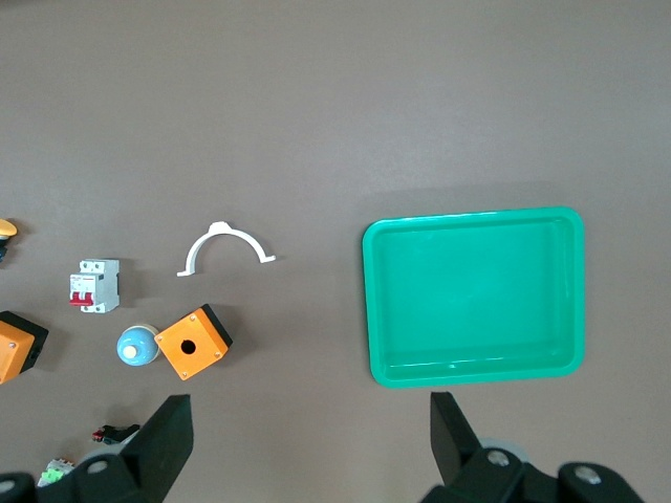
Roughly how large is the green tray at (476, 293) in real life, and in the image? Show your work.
Actual size ≈ 33.3 cm
Edge pixels: (367, 305), (583, 289)
Size in pixels = √((583 − 367)² + (305 − 289)²) = 217 px
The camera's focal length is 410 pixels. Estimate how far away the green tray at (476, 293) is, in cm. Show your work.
Distance from the camera = focal length × actual size / size in pixels = 410 × 33.3 / 217 = 62.9 cm
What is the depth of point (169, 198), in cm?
62.6
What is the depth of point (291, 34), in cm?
59.9
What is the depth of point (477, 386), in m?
0.660
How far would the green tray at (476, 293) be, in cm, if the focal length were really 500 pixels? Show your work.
Distance from the camera = focal length × actual size / size in pixels = 500 × 33.3 / 217 = 76.7 cm
